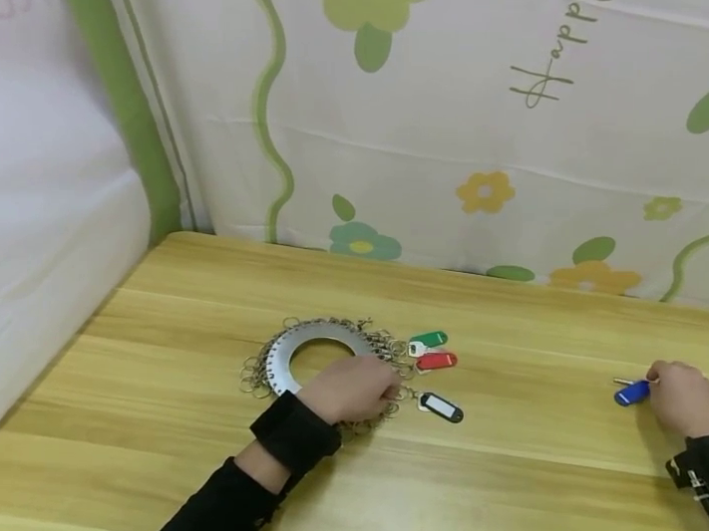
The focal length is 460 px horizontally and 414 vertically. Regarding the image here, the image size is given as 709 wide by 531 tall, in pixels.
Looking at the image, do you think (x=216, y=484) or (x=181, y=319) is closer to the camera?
(x=216, y=484)

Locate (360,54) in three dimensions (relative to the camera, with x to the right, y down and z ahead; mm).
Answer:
(8, -254, 503)

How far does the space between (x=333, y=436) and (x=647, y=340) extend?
1.709 ft

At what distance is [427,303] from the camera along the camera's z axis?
0.692 meters

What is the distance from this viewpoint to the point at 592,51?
454mm

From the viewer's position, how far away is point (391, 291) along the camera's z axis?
0.708 m

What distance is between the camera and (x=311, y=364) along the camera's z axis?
1.942 feet

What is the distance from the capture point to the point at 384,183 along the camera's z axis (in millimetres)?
643

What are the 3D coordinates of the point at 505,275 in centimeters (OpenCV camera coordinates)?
(24.6, 1.9, 73.1)

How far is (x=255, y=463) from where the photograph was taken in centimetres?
41.6

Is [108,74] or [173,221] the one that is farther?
[173,221]

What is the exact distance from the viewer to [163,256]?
76.2 centimetres

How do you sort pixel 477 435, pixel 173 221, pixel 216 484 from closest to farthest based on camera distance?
1. pixel 216 484
2. pixel 477 435
3. pixel 173 221

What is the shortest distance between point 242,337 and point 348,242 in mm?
231

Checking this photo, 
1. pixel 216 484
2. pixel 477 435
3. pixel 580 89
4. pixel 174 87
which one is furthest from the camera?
pixel 174 87

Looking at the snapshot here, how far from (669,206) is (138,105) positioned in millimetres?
702

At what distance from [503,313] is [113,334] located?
1.762ft

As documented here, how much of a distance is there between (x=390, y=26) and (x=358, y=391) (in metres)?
0.412

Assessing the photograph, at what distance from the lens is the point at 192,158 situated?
711mm

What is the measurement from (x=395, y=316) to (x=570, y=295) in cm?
29.8

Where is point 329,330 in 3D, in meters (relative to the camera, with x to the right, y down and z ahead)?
(-0.032, 0.097, 0.631)

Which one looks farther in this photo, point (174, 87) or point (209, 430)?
point (174, 87)

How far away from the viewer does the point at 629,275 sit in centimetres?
68.6
